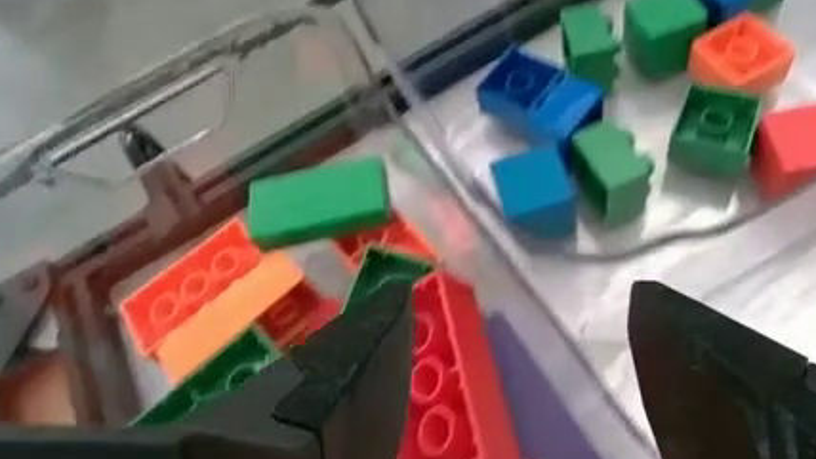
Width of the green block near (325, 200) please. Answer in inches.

about 1.2 inches

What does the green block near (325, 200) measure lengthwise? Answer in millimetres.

about 62 millimetres

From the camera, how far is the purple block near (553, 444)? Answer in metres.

about 0.188 metres

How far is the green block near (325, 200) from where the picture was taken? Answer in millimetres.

about 264 millimetres

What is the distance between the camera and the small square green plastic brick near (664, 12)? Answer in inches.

about 11.6 inches

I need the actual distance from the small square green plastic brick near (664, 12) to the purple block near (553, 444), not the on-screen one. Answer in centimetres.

about 21.1 centimetres

